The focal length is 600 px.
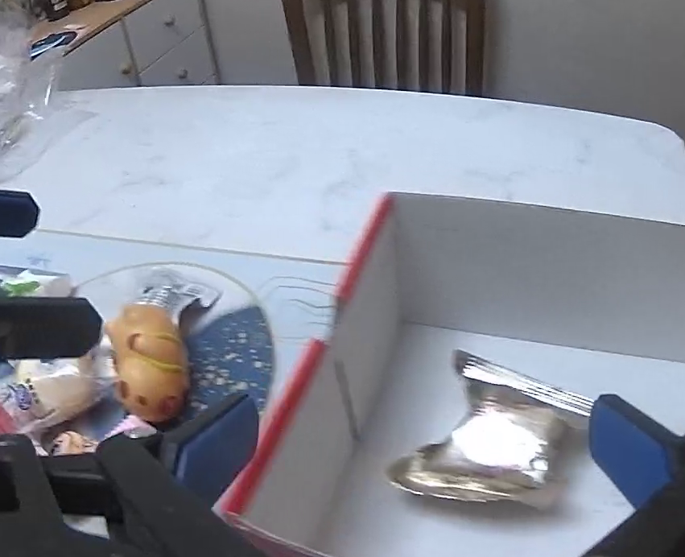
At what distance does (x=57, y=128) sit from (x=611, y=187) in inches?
27.66

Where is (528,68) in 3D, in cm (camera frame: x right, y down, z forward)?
(40.2, -46.5, 122.0)

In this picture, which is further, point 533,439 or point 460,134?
point 460,134

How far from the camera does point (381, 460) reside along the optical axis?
33.4 centimetres

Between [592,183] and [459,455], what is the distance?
12.64 inches

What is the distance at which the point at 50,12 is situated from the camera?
1159 mm

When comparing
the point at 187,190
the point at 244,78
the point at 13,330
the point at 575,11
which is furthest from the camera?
the point at 244,78

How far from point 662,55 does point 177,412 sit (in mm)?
1202

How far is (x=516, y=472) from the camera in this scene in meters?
0.275

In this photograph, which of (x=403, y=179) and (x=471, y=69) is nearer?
(x=403, y=179)

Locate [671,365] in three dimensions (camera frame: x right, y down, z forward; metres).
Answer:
(0.212, 0.058, 0.345)

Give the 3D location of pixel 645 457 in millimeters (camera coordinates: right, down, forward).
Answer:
(59, 36, 104)

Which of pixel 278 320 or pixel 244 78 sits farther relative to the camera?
pixel 244 78

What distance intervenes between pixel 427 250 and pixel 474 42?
95.2 cm

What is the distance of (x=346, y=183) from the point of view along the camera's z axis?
0.551m

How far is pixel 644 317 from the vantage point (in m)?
0.333

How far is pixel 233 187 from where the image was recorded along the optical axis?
0.572 metres

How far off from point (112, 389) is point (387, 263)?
21.7cm

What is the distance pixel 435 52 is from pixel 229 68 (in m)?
0.553

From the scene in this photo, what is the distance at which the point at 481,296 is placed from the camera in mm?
369

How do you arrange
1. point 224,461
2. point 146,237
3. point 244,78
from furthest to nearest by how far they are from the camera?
point 244,78 → point 146,237 → point 224,461

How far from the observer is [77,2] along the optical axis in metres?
1.192

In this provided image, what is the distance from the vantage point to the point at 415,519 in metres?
0.303
